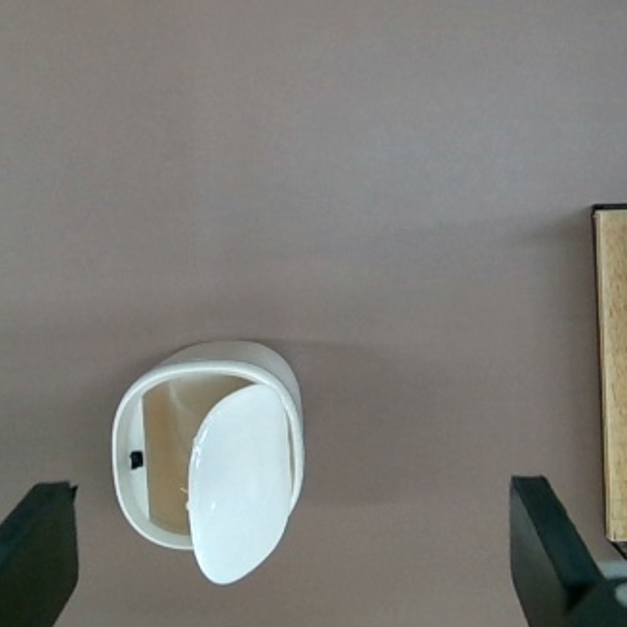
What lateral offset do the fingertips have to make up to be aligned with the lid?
6.2 centimetres to the left

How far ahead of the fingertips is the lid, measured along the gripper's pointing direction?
32.7 centimetres

